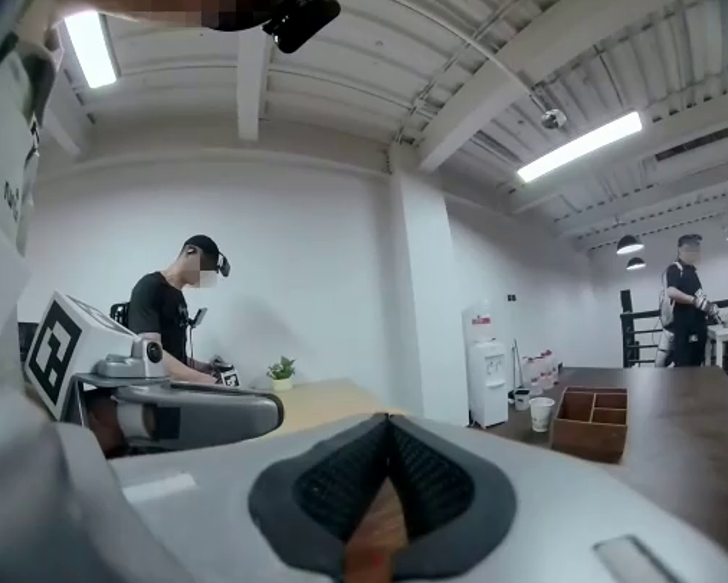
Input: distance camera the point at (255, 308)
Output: 1.45m
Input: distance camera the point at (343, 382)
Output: 1.43m
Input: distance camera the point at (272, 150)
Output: 1.59m
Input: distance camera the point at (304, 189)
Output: 1.72m
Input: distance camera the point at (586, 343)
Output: 3.25m
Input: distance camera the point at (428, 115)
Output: 1.64m
